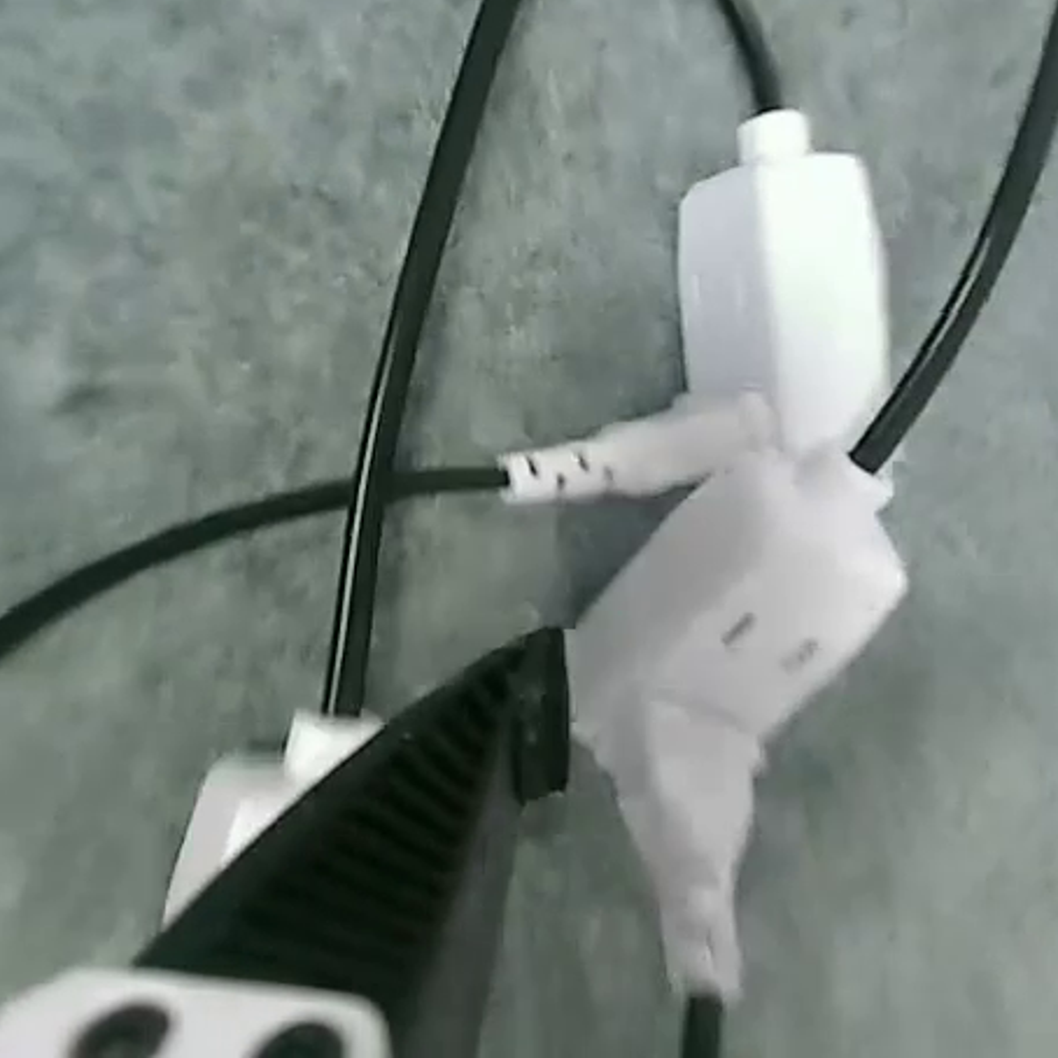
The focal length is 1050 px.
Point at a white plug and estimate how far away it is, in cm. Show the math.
Location: (777, 243)
Edges: (774, 113), (790, 453)
Size in the image = √((790 − 774)² + (453 − 113)²) = 340 px
Real size ≈ 5.1 cm
Distance = focal length × real size / size in the image = 1050 × 5.1 / 340 = 15.8 cm
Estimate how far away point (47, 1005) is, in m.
0.068
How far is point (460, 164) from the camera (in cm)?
13.8
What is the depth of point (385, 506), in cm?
14.0
